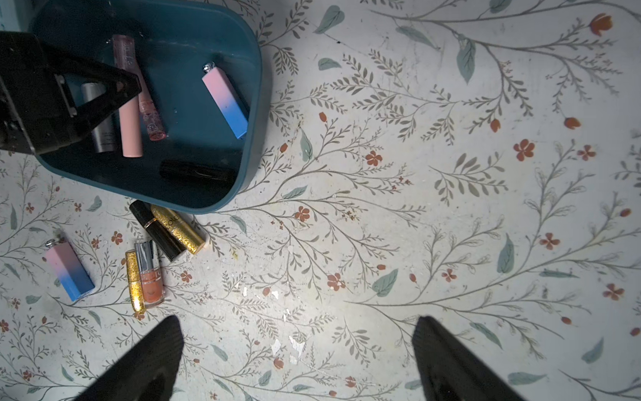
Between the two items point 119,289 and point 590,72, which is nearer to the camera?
point 590,72

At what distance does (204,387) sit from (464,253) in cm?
33.5

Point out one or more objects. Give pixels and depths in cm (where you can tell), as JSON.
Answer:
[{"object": "desk", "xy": [423, 197], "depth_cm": 25.9}, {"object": "box", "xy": [254, 77]}]

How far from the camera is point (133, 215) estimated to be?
28.9 cm

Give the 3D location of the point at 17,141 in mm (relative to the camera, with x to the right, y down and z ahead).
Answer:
(-194, -35, 149)

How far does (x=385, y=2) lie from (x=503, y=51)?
0.367ft

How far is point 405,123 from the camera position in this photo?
0.252m

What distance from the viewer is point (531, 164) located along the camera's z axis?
24.3 centimetres

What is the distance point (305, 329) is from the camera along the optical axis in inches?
11.63

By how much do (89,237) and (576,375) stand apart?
0.547 metres

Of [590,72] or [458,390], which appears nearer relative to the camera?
[458,390]

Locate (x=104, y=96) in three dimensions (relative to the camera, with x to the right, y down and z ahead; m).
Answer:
(-0.177, -0.080, 0.195)

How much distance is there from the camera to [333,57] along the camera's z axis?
9.91 inches

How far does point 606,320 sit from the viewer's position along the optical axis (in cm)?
25.3

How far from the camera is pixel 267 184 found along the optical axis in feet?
0.915

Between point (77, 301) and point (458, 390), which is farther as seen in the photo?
point (77, 301)

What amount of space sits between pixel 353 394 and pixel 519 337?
0.172m

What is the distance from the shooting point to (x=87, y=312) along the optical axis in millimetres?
338
